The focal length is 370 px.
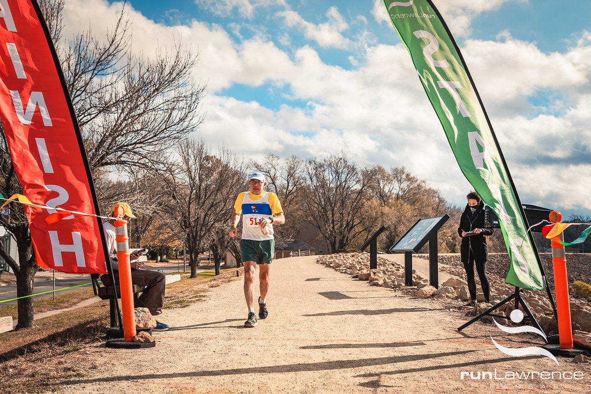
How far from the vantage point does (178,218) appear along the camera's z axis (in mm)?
23172

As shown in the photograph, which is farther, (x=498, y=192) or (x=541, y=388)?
(x=498, y=192)

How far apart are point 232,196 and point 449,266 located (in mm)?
17080

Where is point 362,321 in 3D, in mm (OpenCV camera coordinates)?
(904, 1672, 4992)

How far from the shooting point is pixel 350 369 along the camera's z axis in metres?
3.06

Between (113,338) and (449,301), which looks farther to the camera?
(449,301)

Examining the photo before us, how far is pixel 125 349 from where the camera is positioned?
144 inches

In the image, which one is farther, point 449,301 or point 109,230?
point 449,301

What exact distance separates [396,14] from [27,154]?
4.58 metres

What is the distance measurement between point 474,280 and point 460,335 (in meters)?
1.86

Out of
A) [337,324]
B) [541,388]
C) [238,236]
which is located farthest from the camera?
[238,236]

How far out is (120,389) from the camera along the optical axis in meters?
2.65

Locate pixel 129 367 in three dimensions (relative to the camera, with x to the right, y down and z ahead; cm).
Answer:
(-139, 143, 310)

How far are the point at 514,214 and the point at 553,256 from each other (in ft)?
2.10

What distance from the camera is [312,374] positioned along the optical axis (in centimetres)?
294

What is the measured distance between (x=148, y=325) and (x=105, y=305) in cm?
1156

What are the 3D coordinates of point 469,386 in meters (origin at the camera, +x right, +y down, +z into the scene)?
(1.26, 1.37, 2.70)

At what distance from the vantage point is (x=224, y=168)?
24047 mm

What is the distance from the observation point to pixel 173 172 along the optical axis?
10.9 meters

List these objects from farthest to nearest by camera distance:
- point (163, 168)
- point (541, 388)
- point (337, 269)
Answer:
1. point (337, 269)
2. point (163, 168)
3. point (541, 388)

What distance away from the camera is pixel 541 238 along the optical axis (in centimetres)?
3594

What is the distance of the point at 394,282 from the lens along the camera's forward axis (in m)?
8.73

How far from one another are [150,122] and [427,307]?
8161mm
